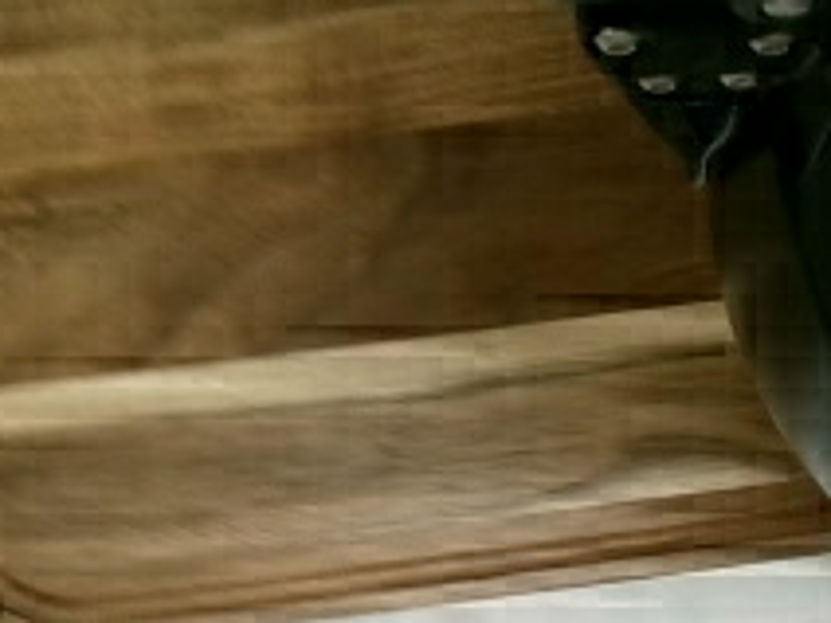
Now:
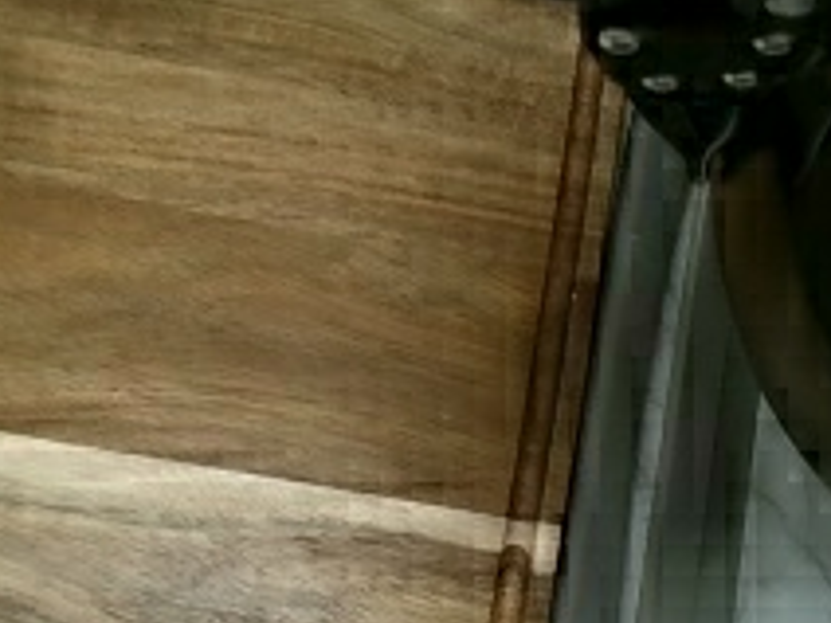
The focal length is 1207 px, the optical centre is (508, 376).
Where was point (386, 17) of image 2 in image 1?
out of view
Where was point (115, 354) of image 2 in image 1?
[676, 228]
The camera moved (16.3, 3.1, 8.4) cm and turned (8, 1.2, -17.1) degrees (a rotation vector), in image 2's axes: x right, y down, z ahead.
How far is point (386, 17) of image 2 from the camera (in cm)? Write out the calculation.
Same point in image 1: out of view, so can't triangulate
Depth: about 37.2 cm
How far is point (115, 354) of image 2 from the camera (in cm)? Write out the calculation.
Same point in image 1: (676, 228)
Lens distortion: small
Corrected for the turn = (676, 228) rotated by (-8, -1.2, 17.1) degrees = (661, 447)
Shift in x = 661 - 115 = 546 px
Pixels from centre = 661 - 508 = 153 px
Depth = (focal length * move right - pixels from centre * move ahead) / shift = (1207 * 16.3 - 153 * 8.4) / 546 = (19674.1 - 1285.2) / 546 = 18388.9 / 546 = 33.7 cm
